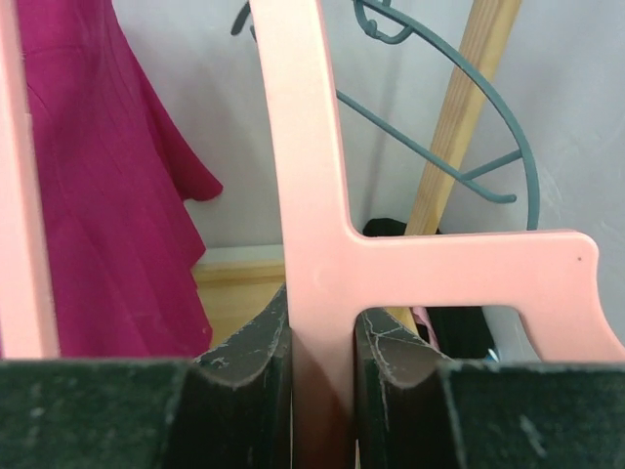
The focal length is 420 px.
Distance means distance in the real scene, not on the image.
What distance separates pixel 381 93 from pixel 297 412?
0.591m

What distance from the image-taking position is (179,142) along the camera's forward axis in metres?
0.598

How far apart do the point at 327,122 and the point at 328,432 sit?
73mm

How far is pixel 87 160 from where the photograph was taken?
27.6cm

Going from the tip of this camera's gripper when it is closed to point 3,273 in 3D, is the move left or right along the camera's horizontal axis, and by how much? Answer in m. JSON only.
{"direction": "left", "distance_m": 0.098}

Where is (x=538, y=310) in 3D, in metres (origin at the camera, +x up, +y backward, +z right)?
(-0.017, -0.093, 0.051)

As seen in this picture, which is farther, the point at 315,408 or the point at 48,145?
the point at 48,145

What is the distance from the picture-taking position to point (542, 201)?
488 mm

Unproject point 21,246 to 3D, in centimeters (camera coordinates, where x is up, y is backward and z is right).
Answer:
(-0.4, -13.1, -8.8)

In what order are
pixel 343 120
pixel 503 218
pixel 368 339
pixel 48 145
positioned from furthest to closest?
pixel 343 120
pixel 503 218
pixel 48 145
pixel 368 339

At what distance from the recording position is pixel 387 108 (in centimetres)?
64.3

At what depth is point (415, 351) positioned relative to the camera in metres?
0.080

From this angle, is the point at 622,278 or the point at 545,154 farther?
the point at 545,154

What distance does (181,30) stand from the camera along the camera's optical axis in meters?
0.522

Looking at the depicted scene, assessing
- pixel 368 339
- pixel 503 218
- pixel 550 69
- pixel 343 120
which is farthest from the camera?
pixel 343 120

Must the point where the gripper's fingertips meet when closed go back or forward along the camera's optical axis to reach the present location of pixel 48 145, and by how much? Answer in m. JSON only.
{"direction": "forward", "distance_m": 0.089}

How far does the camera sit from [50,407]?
33 mm

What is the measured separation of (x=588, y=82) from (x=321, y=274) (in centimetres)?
44.5

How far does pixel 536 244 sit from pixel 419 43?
562mm

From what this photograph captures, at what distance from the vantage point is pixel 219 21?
0.522 m

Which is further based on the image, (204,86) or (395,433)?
(204,86)

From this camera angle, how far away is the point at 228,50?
54.8 centimetres

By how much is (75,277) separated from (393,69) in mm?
507

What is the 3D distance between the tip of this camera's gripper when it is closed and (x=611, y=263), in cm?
37.6

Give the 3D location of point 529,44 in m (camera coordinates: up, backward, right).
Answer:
(0.228, -0.493, 0.261)

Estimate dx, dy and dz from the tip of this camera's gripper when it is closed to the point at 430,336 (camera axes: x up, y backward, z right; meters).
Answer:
(-0.139, -0.488, 0.176)

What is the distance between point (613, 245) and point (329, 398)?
0.406m
